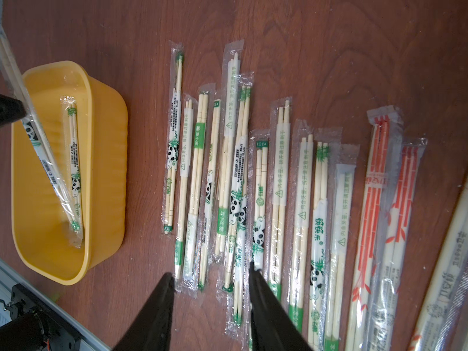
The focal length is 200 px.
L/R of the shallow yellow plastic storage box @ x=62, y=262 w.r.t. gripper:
Left.
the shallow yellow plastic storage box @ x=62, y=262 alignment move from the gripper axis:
21 centimetres left / 13 centimetres down.
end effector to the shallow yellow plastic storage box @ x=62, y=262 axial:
12 centimetres.
